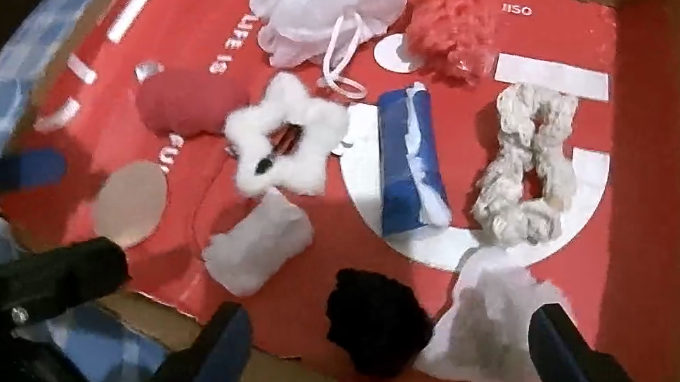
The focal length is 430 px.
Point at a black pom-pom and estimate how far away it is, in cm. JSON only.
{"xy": [378, 330], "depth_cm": 14.8}
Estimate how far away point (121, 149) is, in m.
0.24
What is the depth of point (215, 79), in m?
0.22
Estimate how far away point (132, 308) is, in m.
0.17
